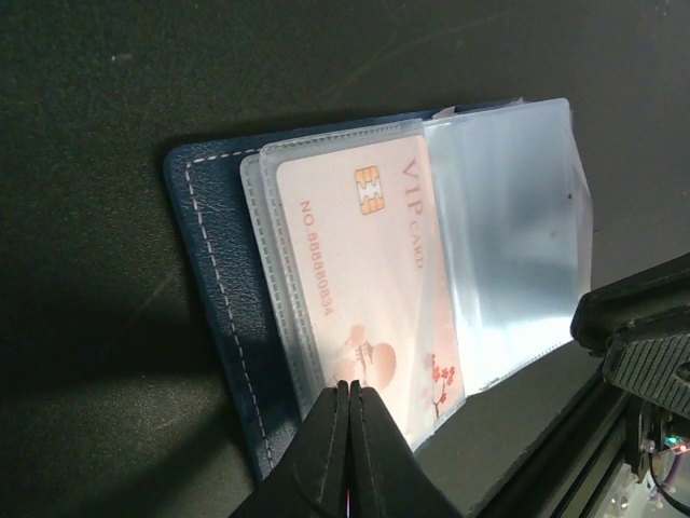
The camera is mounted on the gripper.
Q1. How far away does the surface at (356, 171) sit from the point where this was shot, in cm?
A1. About 10.4 cm

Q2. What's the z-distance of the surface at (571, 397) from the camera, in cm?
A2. About 24.8 cm

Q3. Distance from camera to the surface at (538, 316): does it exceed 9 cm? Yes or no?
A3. Yes

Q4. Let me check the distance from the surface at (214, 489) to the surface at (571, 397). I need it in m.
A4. About 0.226 m

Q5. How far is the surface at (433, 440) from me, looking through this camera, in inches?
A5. About 6.0 in

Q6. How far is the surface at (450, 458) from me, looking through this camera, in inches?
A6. About 6.3 in

